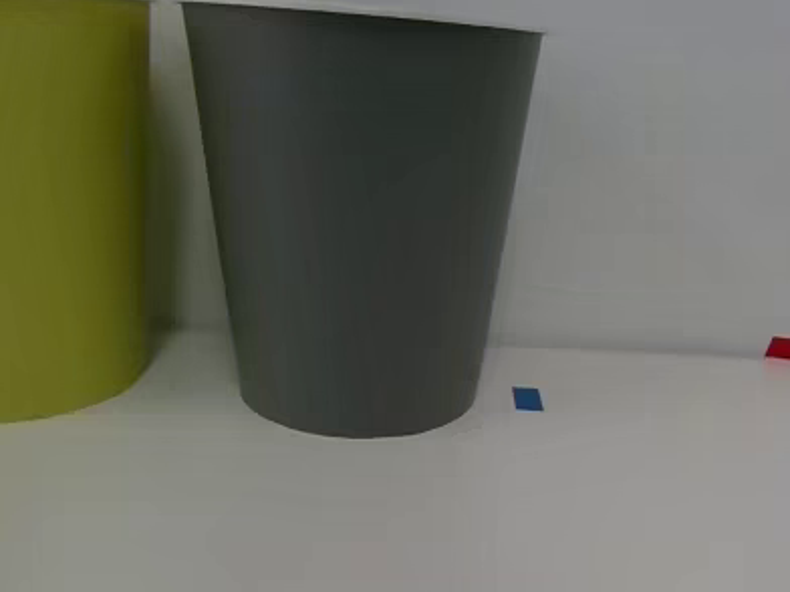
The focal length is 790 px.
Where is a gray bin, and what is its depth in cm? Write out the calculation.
Pixel: (361, 208)
Opposite edges: (324, 434), (362, 17)
Size in pixels = √((362 − 324)² + (434 − 17)²) = 419 px
Actual size ≈ 22.6 cm
Depth = focal length × actual size ÷ size in pixels = 790 × 22.6 ÷ 419 = 42.6 cm
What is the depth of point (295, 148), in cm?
38.7
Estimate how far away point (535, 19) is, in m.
0.535
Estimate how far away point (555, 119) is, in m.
0.569
